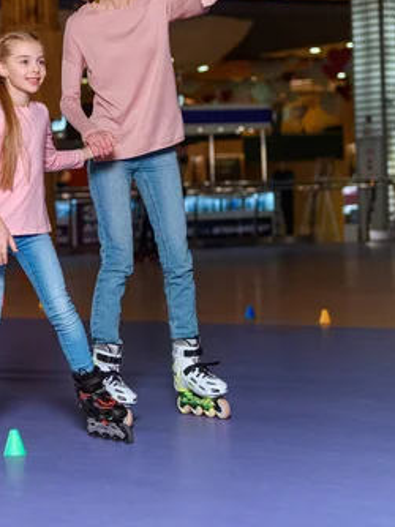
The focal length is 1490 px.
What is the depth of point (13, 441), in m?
4.13
